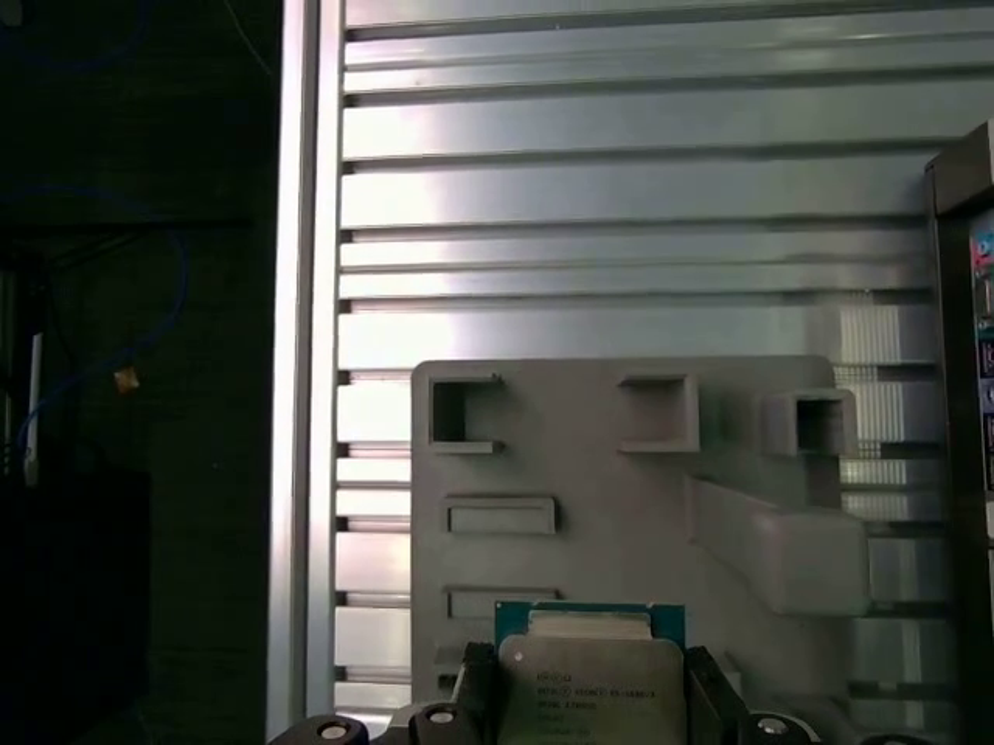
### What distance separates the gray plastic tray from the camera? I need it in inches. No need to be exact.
11

